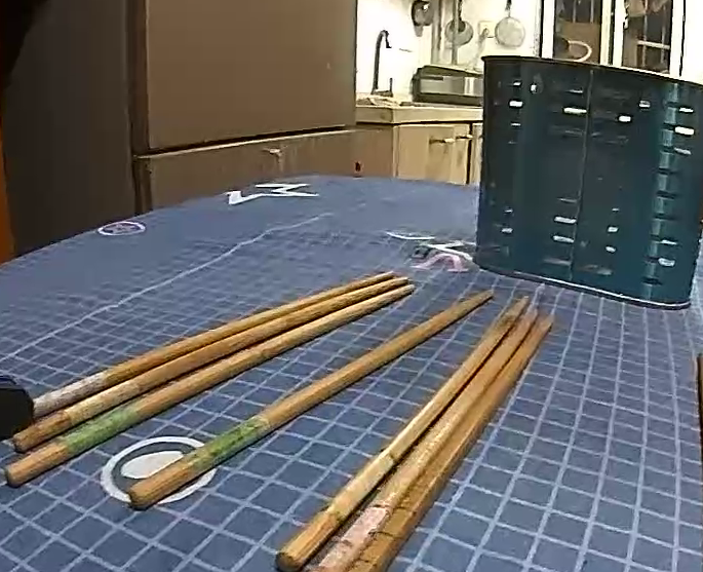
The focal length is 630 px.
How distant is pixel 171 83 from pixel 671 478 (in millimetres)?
848

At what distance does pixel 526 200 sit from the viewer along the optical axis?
0.381m

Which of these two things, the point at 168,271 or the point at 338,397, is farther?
the point at 168,271

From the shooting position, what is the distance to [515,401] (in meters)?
0.228

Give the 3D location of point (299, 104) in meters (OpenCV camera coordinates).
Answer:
(-0.092, -0.336, 1.124)

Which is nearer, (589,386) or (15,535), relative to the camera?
(15,535)

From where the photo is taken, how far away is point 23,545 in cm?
14.3

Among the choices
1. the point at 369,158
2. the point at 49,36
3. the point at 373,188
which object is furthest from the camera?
the point at 369,158

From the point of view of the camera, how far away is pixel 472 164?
235.7 cm

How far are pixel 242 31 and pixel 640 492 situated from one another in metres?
0.956

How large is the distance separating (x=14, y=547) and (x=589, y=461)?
176 millimetres

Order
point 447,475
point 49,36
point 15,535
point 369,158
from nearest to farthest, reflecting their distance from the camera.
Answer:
point 15,535
point 447,475
point 49,36
point 369,158

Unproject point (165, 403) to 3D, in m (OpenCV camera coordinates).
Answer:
(-0.067, 0.040, 0.217)

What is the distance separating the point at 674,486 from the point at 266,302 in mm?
221

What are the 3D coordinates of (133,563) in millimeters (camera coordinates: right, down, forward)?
(-55, 66, 139)

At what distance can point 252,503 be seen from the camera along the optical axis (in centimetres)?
16.5

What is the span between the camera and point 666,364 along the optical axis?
0.271m

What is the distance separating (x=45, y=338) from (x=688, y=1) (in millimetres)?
3593

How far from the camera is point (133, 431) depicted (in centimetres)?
20.3

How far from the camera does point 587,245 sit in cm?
36.7

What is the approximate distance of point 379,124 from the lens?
170.8cm

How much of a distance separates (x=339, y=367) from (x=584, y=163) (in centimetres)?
20.6

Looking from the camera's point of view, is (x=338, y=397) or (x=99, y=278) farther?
(x=99, y=278)
